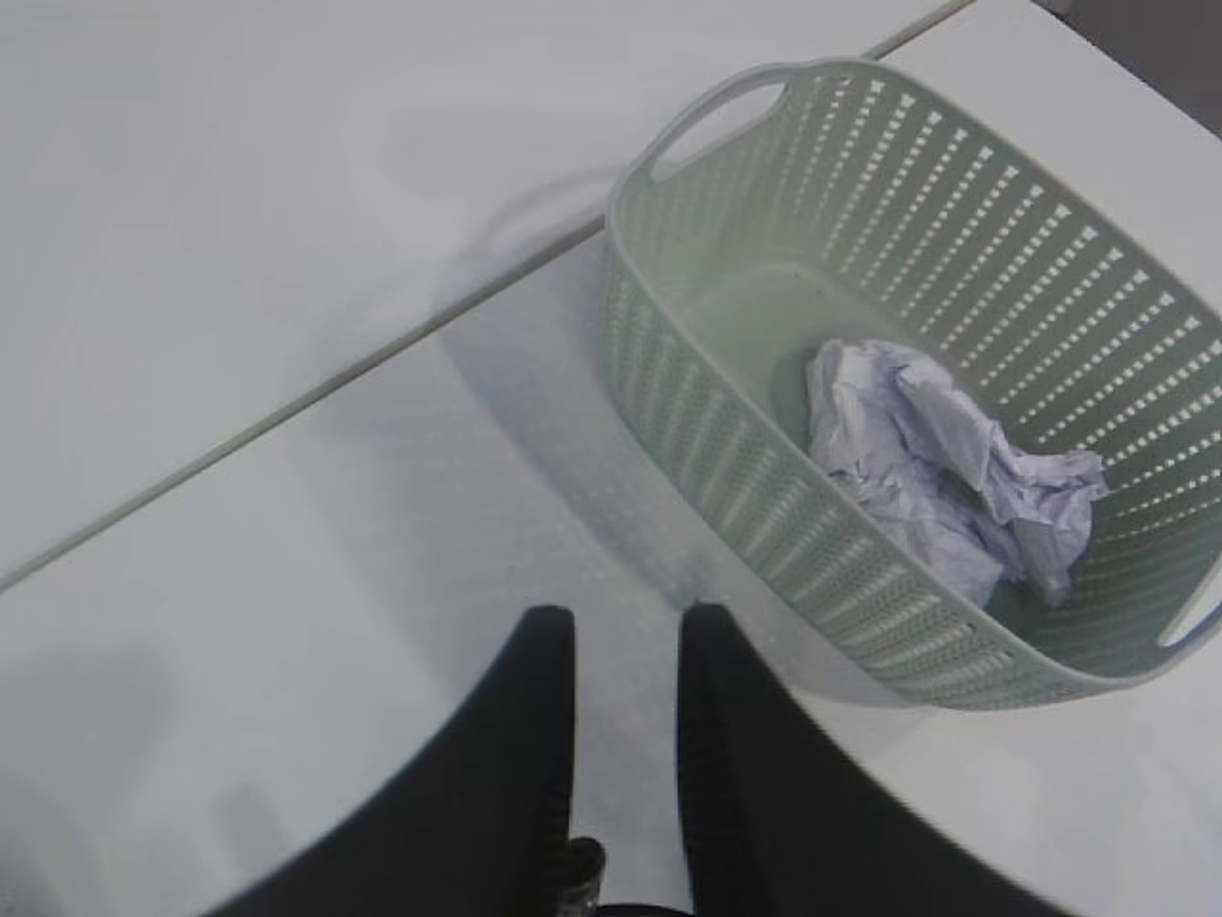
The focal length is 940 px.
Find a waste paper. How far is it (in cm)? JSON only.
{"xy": [946, 480], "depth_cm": 34.4}
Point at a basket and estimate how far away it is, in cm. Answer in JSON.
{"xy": [707, 409], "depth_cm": 27.6}
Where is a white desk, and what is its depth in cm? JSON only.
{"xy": [289, 575], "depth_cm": 30.7}
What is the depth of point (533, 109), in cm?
43.1
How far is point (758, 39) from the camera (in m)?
0.49
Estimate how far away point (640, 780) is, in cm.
29.6
